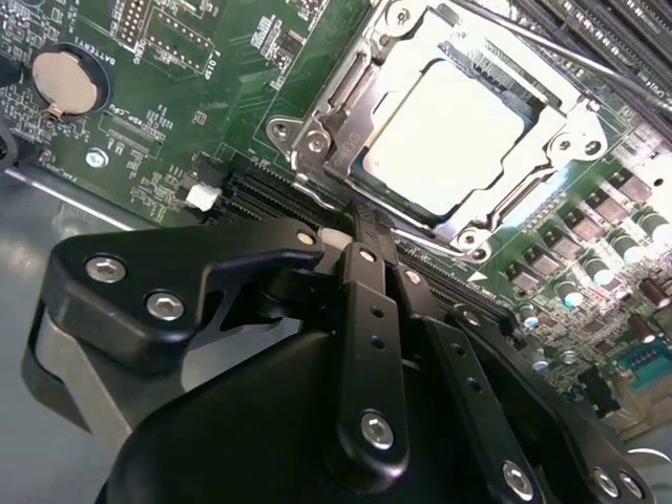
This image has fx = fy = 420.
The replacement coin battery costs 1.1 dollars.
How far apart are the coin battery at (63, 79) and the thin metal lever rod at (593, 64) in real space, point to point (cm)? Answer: approx 16.7 centimetres
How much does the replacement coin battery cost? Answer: 1.1 dollars
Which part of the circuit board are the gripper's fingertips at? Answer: The lever at the CPU socket's edge
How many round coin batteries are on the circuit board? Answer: There is one coin battery on the board.
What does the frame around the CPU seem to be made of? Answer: The frame seems to be made of metal.
